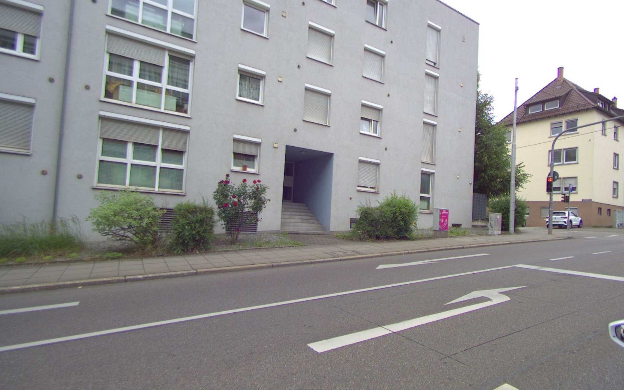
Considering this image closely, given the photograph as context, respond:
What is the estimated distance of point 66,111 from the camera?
9.89m

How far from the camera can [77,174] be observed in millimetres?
10038

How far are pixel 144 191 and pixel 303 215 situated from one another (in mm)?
7114

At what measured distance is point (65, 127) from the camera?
989 cm

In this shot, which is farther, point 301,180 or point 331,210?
point 301,180

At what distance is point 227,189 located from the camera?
37.7ft

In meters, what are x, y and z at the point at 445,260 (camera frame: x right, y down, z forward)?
(3.56, 1.65, 8.72)

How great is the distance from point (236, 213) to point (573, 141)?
35.7 metres

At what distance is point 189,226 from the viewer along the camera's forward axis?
9.31 metres

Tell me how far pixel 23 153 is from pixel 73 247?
10.9 ft

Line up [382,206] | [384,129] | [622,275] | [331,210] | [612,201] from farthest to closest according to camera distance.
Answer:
[612,201] → [384,129] → [331,210] → [382,206] → [622,275]

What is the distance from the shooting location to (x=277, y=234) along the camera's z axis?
506 inches

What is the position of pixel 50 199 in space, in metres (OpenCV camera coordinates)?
(-8.01, 0.07, 9.72)

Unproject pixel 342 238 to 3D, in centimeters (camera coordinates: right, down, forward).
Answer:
(110, 157, 1272)

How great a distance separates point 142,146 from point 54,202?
3.05 metres

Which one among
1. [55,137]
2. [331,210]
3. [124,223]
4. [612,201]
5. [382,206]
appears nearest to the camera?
[124,223]

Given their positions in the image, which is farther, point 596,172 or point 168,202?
point 596,172

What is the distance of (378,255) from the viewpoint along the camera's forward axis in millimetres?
9715

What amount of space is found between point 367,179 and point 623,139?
123 feet

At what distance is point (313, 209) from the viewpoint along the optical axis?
16131 millimetres

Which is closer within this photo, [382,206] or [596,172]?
[382,206]

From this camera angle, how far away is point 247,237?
1185cm

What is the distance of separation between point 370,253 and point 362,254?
12.9 inches
